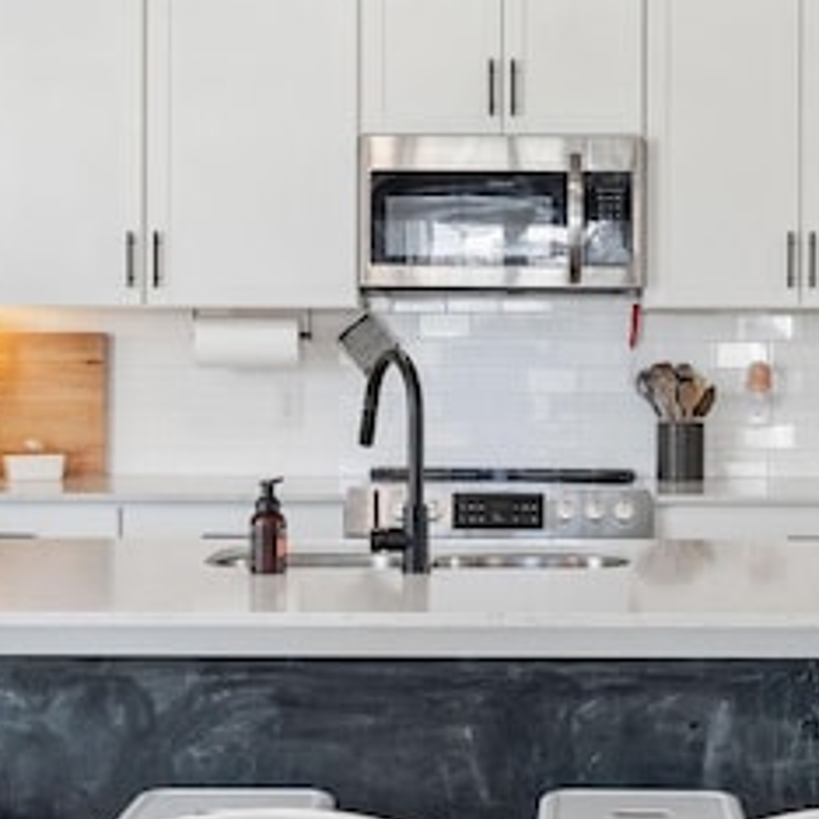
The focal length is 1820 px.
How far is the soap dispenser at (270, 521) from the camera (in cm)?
295.9
